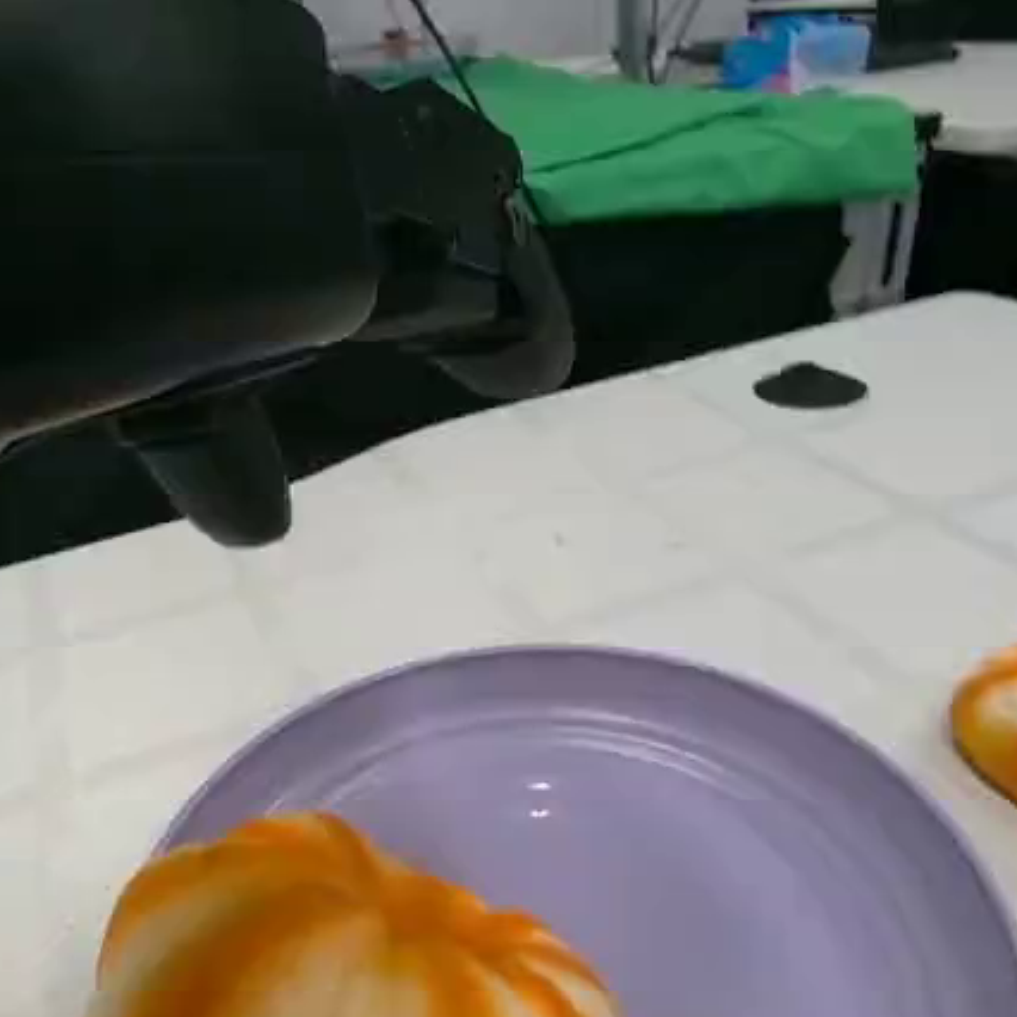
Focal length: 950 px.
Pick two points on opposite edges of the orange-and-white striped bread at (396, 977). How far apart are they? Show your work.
Real size ~ 9.9 cm
Edge pixels: (99, 977), (598, 977)
Apparent size = 598 - 99 = 499 px
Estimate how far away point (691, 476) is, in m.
0.451
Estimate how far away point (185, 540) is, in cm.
45.6
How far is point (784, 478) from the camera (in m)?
0.437
